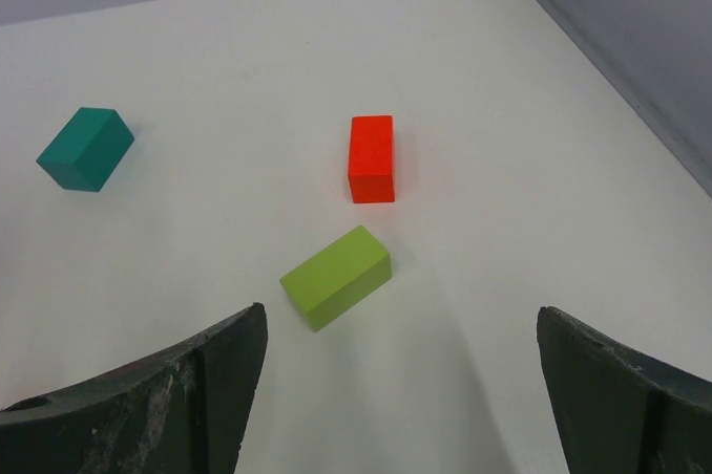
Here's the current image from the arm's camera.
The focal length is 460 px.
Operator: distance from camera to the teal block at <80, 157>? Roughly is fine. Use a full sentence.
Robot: In camera coordinates, the teal block at <80, 157> has a depth of 27 cm.
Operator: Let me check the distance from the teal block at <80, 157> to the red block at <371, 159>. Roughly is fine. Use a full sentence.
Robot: The direct distance between the teal block at <80, 157> and the red block at <371, 159> works out to 18 cm.
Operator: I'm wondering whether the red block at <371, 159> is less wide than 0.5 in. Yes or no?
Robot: no
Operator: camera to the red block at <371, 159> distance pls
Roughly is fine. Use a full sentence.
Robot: The camera sees the red block at <371, 159> at a depth of 26 cm.
